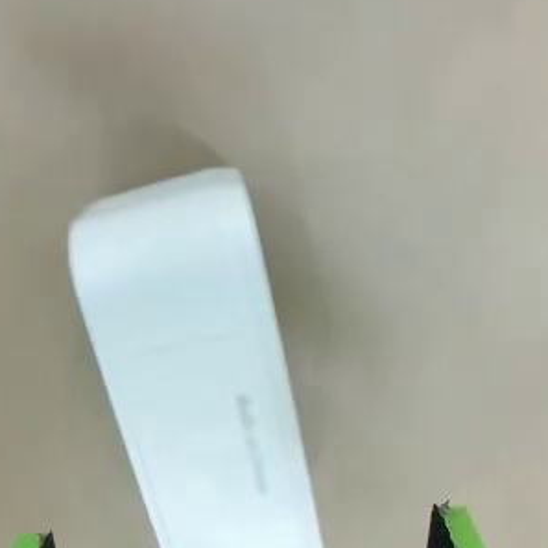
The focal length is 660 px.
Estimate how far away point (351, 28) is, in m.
0.204
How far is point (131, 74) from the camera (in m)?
0.209
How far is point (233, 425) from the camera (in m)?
0.173
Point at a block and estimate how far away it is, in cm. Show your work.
Location: (196, 382)
Edge pixels: (116, 420), (289, 382)
Size in the image = sqrt((289 - 116)**2 + (420 - 382)**2) = 177 px
True size ~ 4.6 cm
Distance from the camera = focal length * true size / size in the image = 660 * 4.6 / 177 = 17.2 cm
